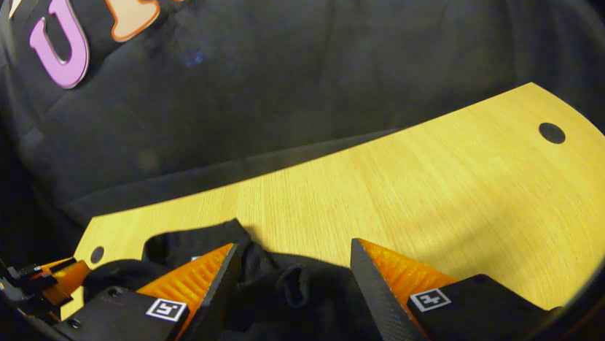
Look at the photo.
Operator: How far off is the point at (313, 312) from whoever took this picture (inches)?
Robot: 6.5 in
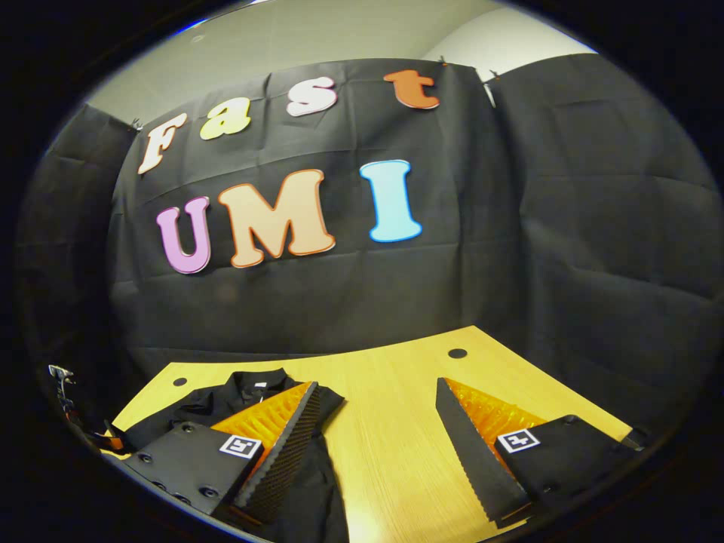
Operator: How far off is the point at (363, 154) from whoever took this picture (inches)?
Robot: 28.8 in
